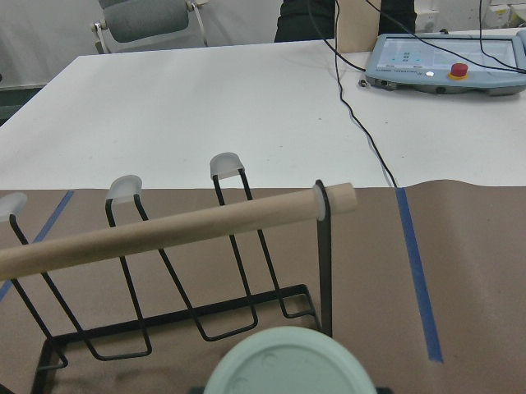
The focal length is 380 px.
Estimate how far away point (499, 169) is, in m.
0.582
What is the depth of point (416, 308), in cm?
32.1
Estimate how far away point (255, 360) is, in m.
0.133
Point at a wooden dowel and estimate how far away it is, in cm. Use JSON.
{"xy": [238, 217], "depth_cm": 17.3}
